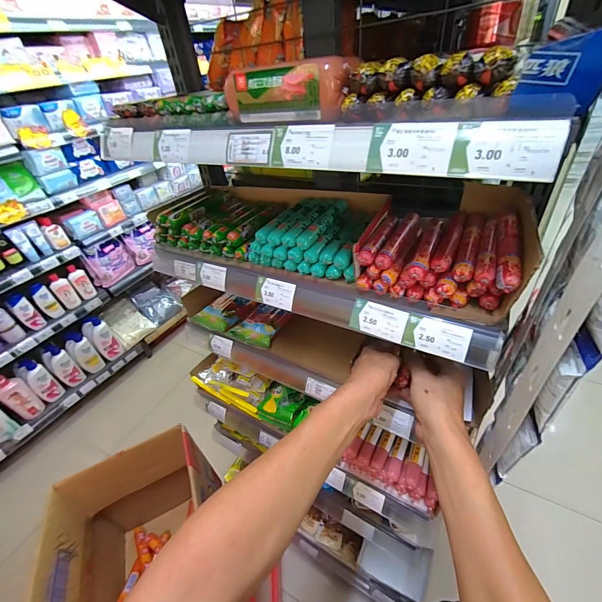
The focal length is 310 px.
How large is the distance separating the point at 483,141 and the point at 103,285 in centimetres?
156.6

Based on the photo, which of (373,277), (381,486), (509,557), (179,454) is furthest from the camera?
(179,454)

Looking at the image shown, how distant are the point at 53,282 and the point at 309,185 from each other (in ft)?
3.92

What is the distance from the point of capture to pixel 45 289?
1.21 m

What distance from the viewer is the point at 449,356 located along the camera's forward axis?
0.36 metres

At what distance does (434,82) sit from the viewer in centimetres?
25.2

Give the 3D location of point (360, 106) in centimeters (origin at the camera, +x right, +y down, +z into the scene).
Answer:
(5.5, -18.2, 28.7)

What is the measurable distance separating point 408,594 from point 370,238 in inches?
34.96

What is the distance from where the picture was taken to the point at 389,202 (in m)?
0.50

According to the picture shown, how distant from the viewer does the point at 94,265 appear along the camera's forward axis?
1.36 meters

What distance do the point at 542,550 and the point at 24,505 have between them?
1.79 metres

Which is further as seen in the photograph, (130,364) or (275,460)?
(130,364)

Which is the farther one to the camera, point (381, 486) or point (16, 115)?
point (16, 115)

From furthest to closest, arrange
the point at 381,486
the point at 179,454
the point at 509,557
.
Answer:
the point at 179,454
the point at 381,486
the point at 509,557

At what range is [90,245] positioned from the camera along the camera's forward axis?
1.32m

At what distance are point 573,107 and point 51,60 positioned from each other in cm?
163.5

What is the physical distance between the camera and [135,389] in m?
1.50

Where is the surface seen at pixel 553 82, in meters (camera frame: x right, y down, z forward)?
(0.174, -0.150, 0.212)

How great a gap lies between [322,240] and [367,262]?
10.0 centimetres

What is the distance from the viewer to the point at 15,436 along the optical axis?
45.29 inches

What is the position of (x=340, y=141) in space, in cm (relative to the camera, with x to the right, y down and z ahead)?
(3.8, -15.3, 29.5)

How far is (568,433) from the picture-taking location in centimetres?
110.4
